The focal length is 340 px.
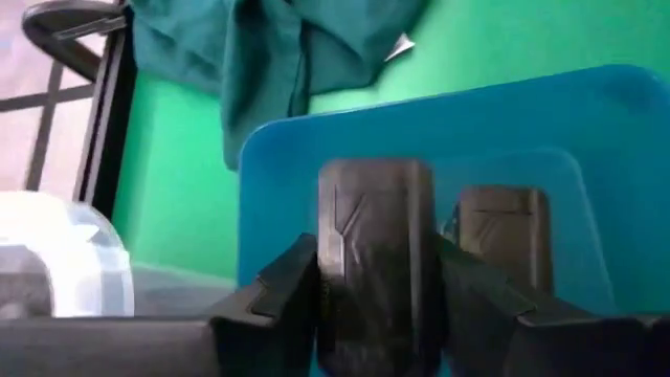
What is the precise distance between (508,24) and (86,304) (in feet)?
0.879

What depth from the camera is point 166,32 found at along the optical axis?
24.6 cm

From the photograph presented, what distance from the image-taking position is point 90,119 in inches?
10.54

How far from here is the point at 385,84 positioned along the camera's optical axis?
0.236 meters

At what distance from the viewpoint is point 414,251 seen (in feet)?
0.281

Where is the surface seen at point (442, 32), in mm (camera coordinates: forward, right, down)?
(237, 73, -112)

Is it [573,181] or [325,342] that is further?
[573,181]

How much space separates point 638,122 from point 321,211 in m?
0.150

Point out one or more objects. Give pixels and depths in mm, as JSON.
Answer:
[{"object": "dark grey rectangular spice box", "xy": [376, 251], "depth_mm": 87}]

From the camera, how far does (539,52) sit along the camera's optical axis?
0.218 m

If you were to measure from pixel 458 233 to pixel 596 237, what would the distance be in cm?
11.5

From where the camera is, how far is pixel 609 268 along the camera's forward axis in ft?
0.572

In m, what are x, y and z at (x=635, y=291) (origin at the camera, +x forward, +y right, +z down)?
(0.159, 0.141, 0.047)

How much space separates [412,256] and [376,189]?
20 mm

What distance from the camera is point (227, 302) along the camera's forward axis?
6.3cm

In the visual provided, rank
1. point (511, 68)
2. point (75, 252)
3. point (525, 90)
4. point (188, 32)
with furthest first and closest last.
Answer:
point (188, 32), point (511, 68), point (525, 90), point (75, 252)

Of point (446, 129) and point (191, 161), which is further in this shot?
point (191, 161)

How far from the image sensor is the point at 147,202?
257 mm
